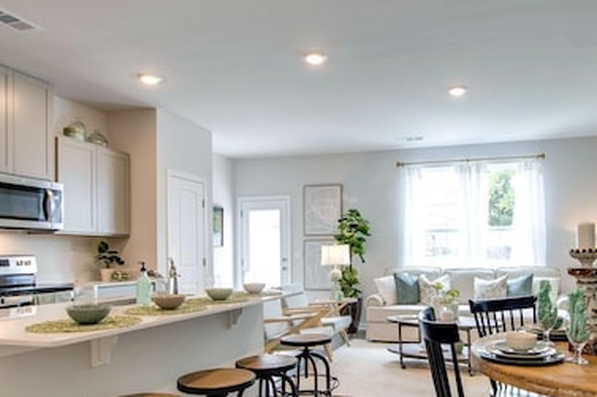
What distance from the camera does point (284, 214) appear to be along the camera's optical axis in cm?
779

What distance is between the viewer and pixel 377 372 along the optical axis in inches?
182

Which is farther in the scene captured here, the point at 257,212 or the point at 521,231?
the point at 257,212

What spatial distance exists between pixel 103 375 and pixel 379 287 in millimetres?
4615

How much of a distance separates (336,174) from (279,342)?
4.26 meters

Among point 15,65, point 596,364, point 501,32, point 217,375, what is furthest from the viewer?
point 15,65

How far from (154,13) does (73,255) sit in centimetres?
291

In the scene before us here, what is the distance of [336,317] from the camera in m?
5.91

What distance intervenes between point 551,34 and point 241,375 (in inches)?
120

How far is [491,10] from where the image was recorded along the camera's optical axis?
3.04 meters

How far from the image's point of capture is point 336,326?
5634mm

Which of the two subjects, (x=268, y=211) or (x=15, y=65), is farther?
(x=268, y=211)

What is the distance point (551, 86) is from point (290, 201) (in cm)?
439

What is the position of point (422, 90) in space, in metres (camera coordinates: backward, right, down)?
(-4.58, 1.20, -1.02)

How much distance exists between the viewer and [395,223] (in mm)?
7118

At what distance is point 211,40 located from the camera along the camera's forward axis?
146 inches

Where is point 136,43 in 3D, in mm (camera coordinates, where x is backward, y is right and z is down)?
(-3840, -1133, -1098)

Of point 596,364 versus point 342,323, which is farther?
point 342,323

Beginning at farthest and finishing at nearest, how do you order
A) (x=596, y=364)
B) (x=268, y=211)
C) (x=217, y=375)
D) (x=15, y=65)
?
(x=268, y=211)
(x=15, y=65)
(x=217, y=375)
(x=596, y=364)

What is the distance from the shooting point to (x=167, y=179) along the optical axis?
5567 mm

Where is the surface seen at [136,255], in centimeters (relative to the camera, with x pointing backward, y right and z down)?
(-541, -169, 64)

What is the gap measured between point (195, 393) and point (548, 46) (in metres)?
3.37

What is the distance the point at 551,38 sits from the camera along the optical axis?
3.37 metres
